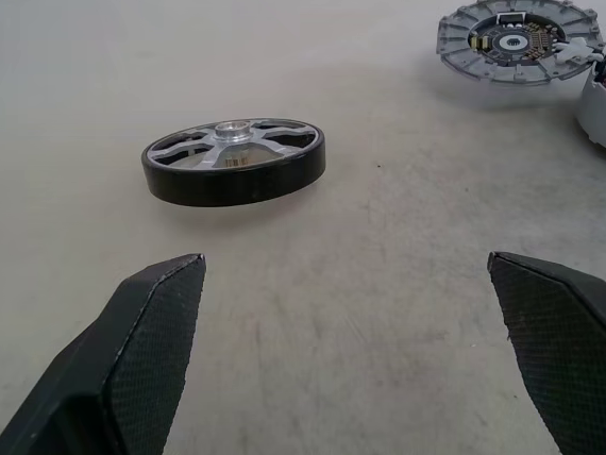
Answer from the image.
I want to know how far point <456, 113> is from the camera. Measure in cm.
Roughly 24.8 centimetres.
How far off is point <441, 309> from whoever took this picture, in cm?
Close to 14.8 centimetres.
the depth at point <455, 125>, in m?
That's 0.238 metres.
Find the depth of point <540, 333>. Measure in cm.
Roughly 8.0 centimetres.
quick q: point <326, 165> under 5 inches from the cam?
No.
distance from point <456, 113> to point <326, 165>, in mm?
About 94 millimetres.
